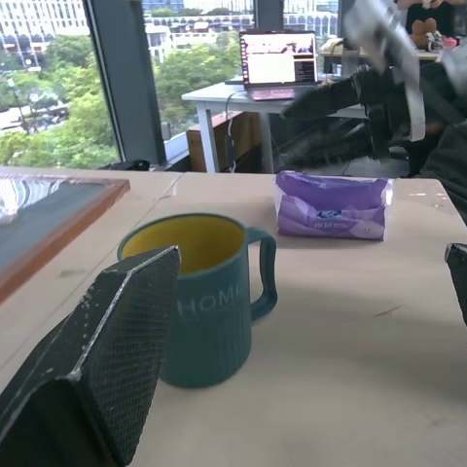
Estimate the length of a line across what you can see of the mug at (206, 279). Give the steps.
Real span ≈ 11.3 cm
Edge pixels: (183, 214), (239, 368)
Span in the image = √((239 - 183)² + (368 - 214)²) = 164 px
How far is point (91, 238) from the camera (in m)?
0.425
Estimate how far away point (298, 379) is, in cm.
25.2
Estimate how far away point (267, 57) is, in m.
1.368
